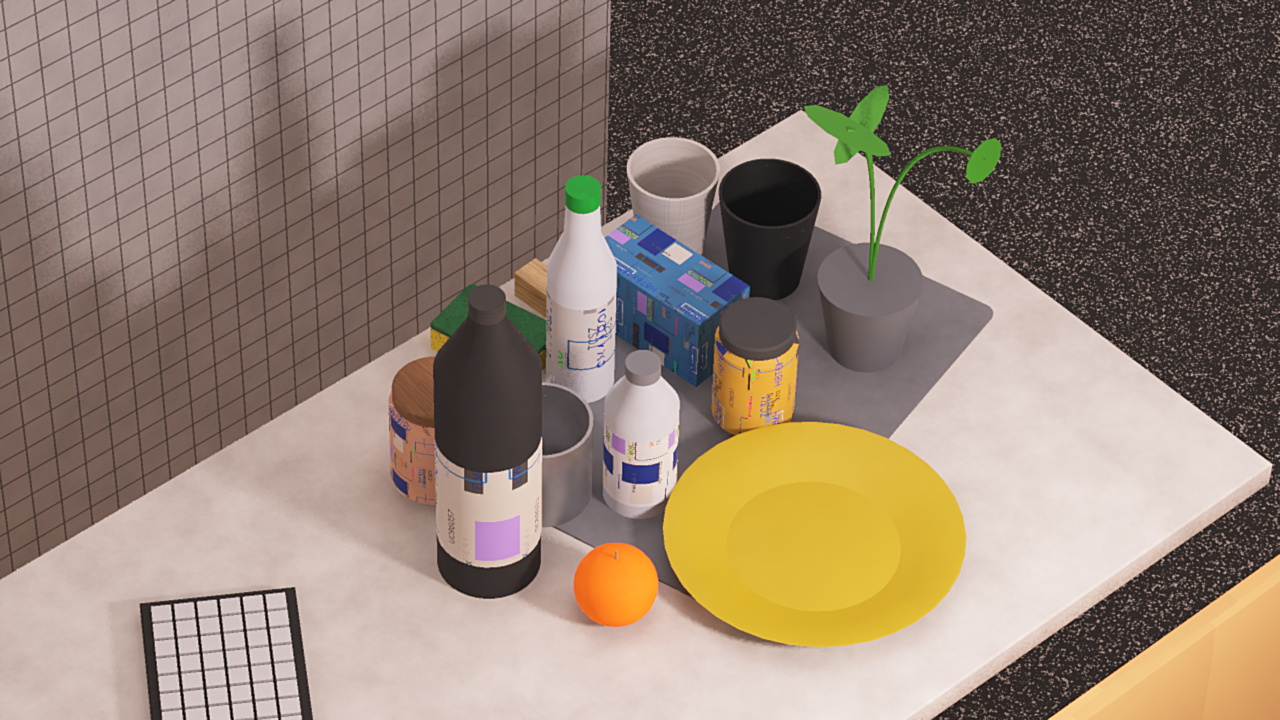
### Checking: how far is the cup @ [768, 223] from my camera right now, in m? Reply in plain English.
The cup @ [768, 223] has a depth from the camera of 3.64 metres.

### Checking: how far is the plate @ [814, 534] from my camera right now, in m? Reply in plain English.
The plate @ [814, 534] has a depth from the camera of 3.42 metres.

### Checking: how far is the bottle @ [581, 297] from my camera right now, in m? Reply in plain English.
The bottle @ [581, 297] has a depth from the camera of 3.44 metres.

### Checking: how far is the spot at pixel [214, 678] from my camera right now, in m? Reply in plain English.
The spot at pixel [214, 678] has a depth from the camera of 3.28 metres.

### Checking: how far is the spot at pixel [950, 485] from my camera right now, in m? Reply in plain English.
The spot at pixel [950, 485] has a depth from the camera of 3.47 metres.

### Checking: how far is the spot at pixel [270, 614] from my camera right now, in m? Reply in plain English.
The spot at pixel [270, 614] has a depth from the camera of 3.33 metres.

